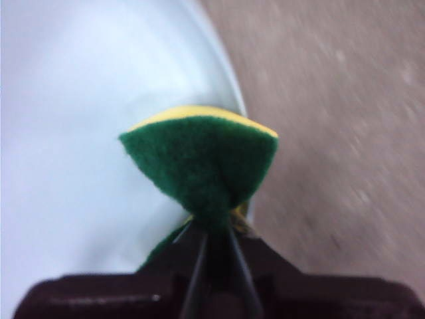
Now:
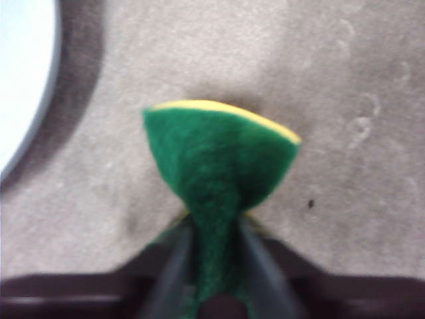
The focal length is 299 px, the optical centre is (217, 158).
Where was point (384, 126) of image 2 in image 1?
[371, 200]
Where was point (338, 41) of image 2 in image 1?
[350, 147]
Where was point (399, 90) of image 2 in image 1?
[380, 181]
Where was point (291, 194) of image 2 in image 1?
[320, 230]
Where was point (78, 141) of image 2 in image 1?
hidden
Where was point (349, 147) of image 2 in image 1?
[353, 208]
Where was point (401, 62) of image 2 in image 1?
[381, 167]
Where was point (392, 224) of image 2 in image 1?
[374, 259]
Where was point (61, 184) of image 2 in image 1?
hidden
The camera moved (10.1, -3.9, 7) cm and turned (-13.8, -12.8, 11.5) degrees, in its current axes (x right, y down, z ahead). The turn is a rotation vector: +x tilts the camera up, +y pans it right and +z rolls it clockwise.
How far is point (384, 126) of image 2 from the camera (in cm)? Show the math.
Same point in image 1: (371, 200)
Lens distortion: small
With the camera's turn undone = (371, 200) rotated by (13.8, 12.8, -11.5) degrees = (469, 84)
Shift in x = 469 - 384 = 85 px
Pixels from centre = 469 - 217 = 252 px
Depth = (focal length * move right - pixels from centre * move ahead) / shift = (299 * 10.1 - 252 * 7) / 85 = (3019.9 - 1764) / 85 = 1255.9 / 85 = 14.8 cm
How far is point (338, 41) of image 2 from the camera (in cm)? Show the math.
Same point in image 1: (350, 147)
Lens distortion: small
With the camera's turn undone = (350, 147) rotated by (13.8, 12.8, -11.5) degrees = (437, 26)
Shift in x = 437 - 338 = 99 px
Pixels from centre = 437 - 217 = 220 px
Depth = (focal length * move right - pixels from centre * move ahead) / shift = (299 * 10.1 - 220 * 7) / 99 = (3019.9 - 1540) / 99 = 1479.9 / 99 = 14.9 cm
